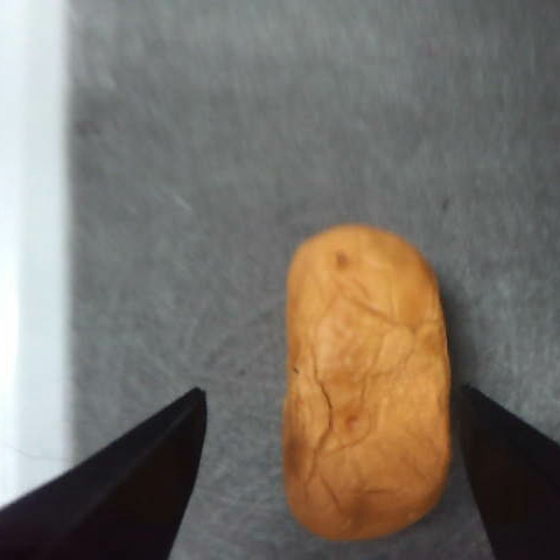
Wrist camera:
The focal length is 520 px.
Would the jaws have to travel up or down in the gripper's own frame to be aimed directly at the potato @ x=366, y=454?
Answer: Go down.
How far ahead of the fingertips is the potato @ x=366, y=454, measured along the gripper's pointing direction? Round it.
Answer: About 1 centimeter, forward only.
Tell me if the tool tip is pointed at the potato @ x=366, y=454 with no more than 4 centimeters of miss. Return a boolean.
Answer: True
